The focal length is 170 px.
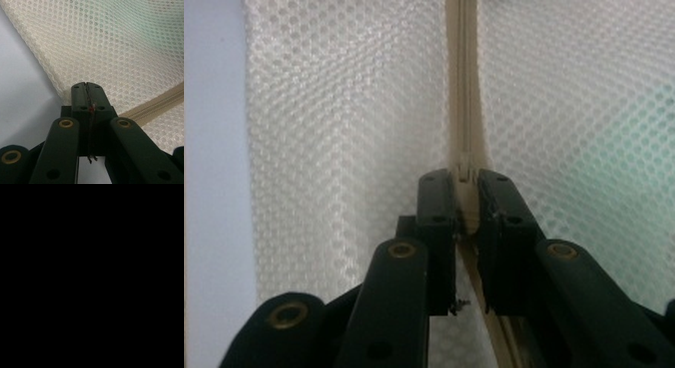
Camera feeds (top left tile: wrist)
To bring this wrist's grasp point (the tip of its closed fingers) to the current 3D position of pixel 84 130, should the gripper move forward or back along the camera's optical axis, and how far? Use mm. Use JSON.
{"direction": "back", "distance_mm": 38}

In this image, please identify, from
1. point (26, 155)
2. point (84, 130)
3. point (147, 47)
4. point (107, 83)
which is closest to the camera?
point (26, 155)

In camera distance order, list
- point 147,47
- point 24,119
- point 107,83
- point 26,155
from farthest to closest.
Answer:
1. point 147,47
2. point 107,83
3. point 24,119
4. point 26,155

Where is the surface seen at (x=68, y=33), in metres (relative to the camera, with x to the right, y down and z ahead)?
(-0.020, -0.048, 0.136)

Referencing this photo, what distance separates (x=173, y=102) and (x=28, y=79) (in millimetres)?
100

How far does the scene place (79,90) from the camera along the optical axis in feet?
0.304

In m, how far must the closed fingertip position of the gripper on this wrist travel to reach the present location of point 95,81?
0.019

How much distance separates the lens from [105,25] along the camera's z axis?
5.79 inches

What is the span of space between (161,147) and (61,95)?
0.069 meters

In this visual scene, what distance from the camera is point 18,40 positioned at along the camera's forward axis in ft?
0.409

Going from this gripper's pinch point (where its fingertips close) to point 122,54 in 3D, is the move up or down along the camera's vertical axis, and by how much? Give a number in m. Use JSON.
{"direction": "up", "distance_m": 0.038}

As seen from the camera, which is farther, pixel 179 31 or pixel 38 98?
pixel 179 31

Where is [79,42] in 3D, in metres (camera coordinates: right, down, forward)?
(-0.011, -0.041, 0.136)

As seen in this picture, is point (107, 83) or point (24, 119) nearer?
point (24, 119)

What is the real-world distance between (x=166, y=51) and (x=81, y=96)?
0.099 metres

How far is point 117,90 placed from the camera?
11.6 centimetres

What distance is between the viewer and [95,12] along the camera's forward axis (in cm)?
14.8

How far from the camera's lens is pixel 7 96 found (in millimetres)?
105

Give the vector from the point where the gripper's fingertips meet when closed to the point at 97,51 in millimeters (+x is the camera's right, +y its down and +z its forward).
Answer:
(10, -40, 23)

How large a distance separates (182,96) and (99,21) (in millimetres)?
88

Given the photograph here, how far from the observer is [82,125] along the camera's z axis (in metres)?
0.076

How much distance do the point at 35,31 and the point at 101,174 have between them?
0.372 ft

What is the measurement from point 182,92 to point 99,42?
0.071 meters

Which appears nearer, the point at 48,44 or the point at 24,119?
the point at 24,119

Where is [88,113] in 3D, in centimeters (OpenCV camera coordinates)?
(-0.2, 1.0, 7.5)

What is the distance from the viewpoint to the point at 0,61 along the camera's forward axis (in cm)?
11.4

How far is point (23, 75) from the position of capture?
4.49 inches
